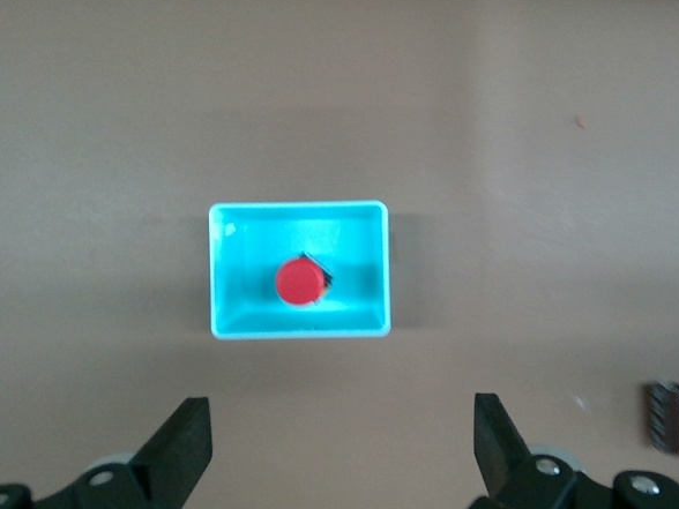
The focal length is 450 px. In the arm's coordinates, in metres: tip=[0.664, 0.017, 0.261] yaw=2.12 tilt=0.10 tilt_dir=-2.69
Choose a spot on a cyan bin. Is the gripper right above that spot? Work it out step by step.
Cyan bin: pixel (381, 268)
Going straight down, the gripper lands at: (360, 304)
Gap right in the image ≈ 0.020 m
Gap up in the image ≈ 0.038 m
Image right, in the arm's axes = (cos(yaw), sin(yaw)) = (cos(2.12), sin(2.12)) = (-0.522, 0.853)
Image up, in the arm's axes = (-sin(yaw), cos(yaw)) = (-0.853, -0.522)
Move = gap right × image right + gap up × image up = 0.020 × (-0.522, 0.853) + 0.038 × (-0.853, -0.522) = (-0.043, -0.003) m
Target = tip + move = (0.664, 0.017) + (-0.043, -0.003) = (0.621, 0.014) m
Distance to move = √((-0.043)² + (-0.003)²) = 0.043 m
Lined up (within 0.02 m)? 0.043 ≥ 0.02, so no
